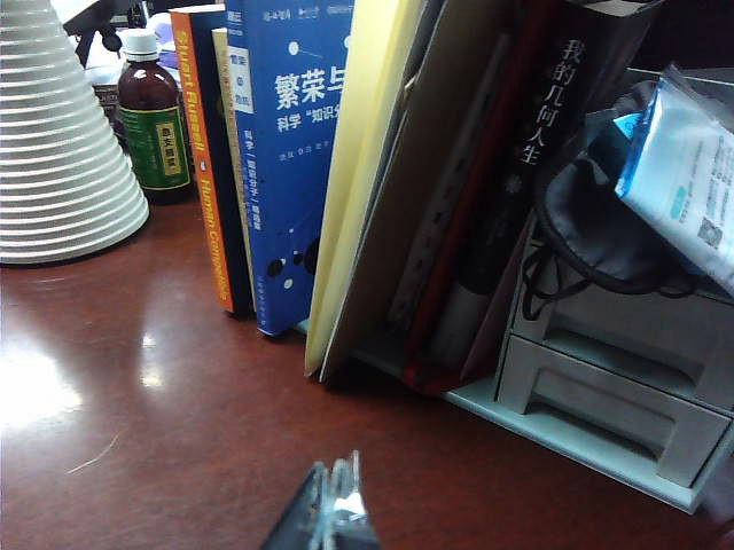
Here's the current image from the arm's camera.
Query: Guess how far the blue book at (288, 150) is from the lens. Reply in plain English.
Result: Its depth is about 0.329 metres.
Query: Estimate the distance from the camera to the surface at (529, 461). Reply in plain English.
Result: 0.316 metres or so.
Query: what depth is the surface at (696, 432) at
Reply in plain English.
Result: The surface at (696, 432) sits about 0.278 metres away.
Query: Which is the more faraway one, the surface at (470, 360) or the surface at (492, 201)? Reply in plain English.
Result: The surface at (470, 360) is farther.
